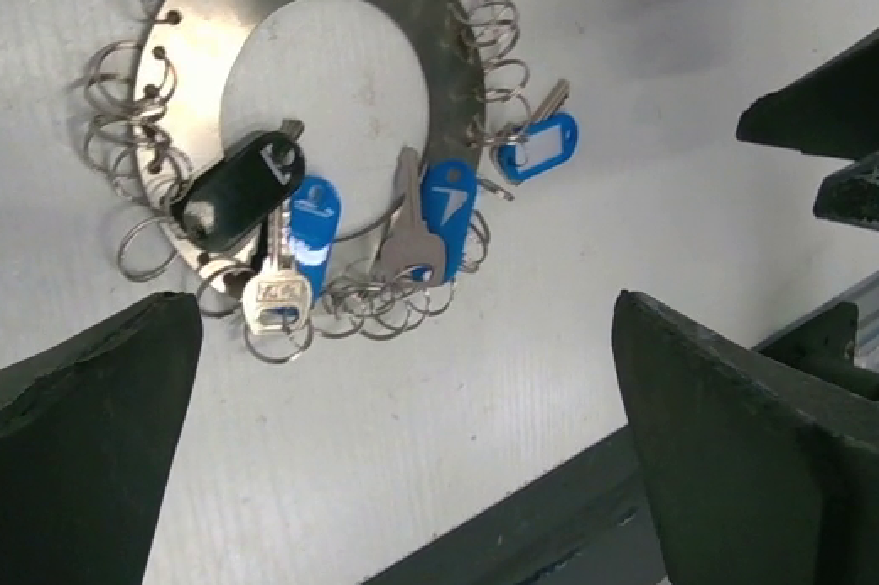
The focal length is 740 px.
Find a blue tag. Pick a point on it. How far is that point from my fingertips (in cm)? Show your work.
Where the fingertips would meet: pixel (401, 307), depth: about 14.9 cm
Blue tag: pixel (451, 179), depth: about 28.3 cm
Ahead = object depth - fingertip depth = 28.3 - 14.9 = 13.4 cm
Right of the fingertips: about 1.8 cm
Down from the fingertips: about -3.3 cm
Straight-line distance = sqrt(ahead^2 + right^2 + down^2) = sqrt(13.4^2 + 1.8^2 + (-3.3)^2) = 13.9 cm
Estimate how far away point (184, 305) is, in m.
0.14
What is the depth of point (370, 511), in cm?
30.1
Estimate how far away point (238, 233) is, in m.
0.23
